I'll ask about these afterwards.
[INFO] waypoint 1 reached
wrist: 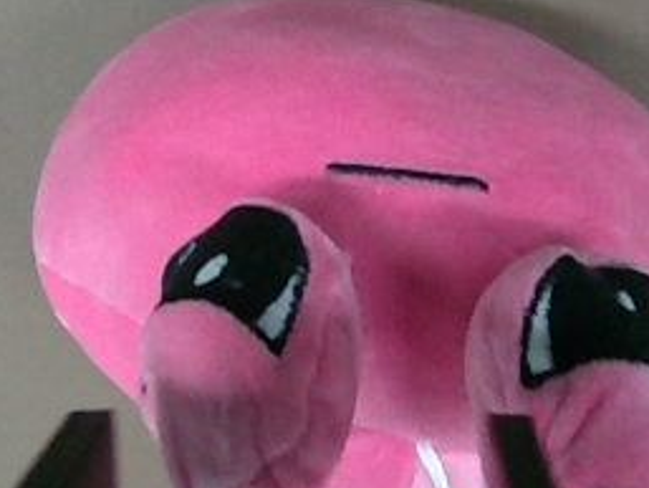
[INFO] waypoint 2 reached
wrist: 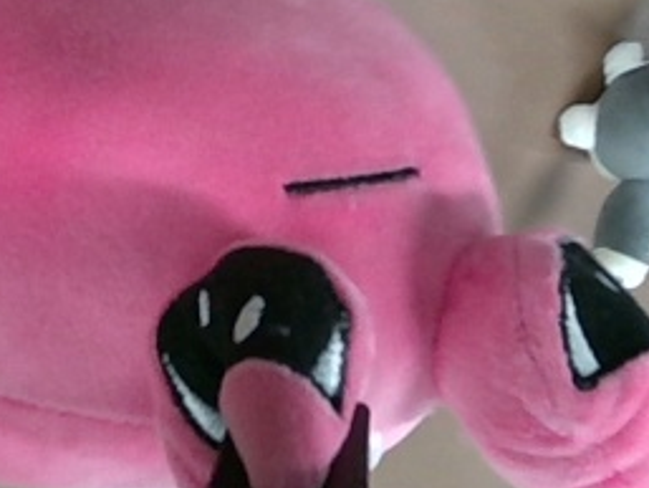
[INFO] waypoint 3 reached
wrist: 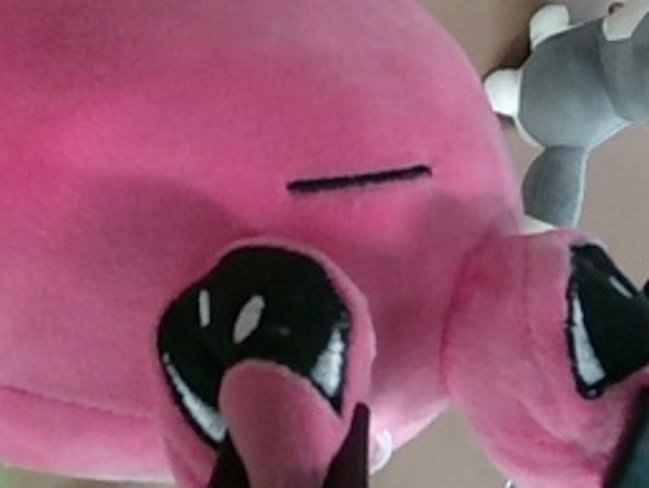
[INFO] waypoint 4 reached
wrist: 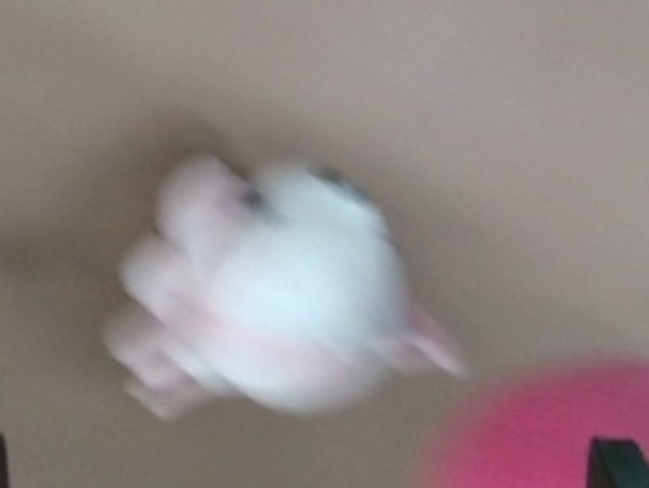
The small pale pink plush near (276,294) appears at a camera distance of 442 millimetres.
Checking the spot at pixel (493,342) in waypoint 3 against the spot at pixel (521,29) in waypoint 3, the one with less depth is the spot at pixel (493,342) in waypoint 3.
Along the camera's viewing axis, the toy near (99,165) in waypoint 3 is 182 millimetres out.
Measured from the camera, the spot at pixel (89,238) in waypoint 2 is 179 millimetres away.
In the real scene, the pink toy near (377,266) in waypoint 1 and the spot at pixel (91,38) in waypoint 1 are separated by 170 millimetres, point to point.
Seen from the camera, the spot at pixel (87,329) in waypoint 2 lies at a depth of 179 millimetres.
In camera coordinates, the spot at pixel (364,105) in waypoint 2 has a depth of 194 millimetres.
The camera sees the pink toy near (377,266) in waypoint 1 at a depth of 197 millimetres.
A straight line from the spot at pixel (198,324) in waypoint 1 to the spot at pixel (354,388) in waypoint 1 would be 33 millimetres long.
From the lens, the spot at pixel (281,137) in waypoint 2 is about 186 millimetres away.
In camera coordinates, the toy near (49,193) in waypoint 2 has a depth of 179 millimetres.
